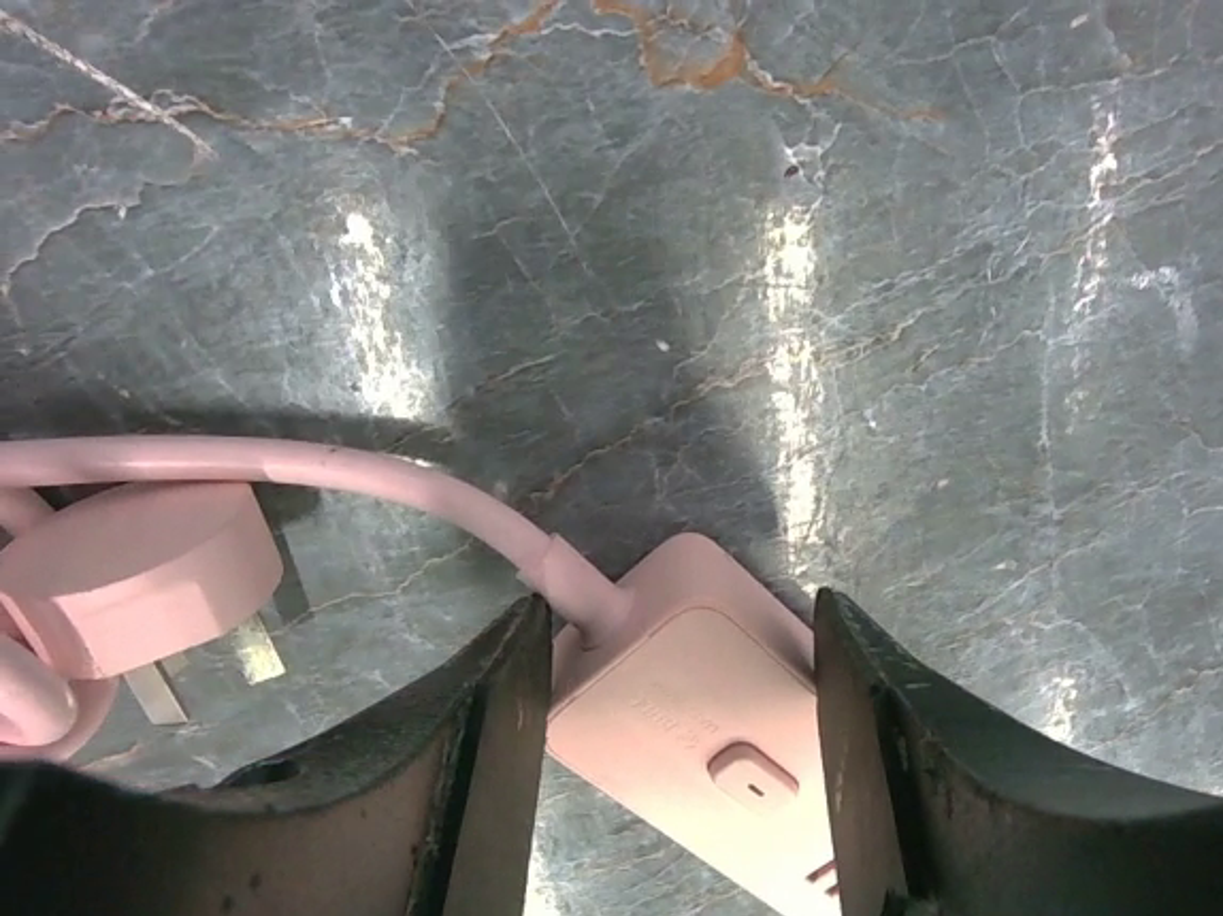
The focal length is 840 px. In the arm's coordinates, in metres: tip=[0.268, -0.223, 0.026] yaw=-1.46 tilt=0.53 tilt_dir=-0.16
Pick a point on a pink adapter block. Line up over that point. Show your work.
Pink adapter block: at (685, 714)
Where the gripper would land: (684, 618)
Gap right in the picture ≈ -0.001 m
Gap up in the picture ≈ -0.013 m
Picture right, in the arm's axes = (cos(yaw), sin(yaw)) = (cos(-1.46), sin(-1.46)) = (0.111, -0.994)
Picture up, in the arm's axes = (-sin(yaw), cos(yaw)) = (0.994, 0.111)
Move = gap right * picture right + gap up * picture up = -0.001 * (0.111, -0.994) + (-0.013) * (0.994, 0.111) = (-0.013, 0.000) m
Goal = tip + move = (0.268, -0.223) + (-0.013, 0.000) = (0.255, -0.223) m
Distance to move = sqrt((-0.013)^2 + 0.000^2) = 0.013 m
Already lined up (within 0.02 m)? 0.013 < 0.02, so yes
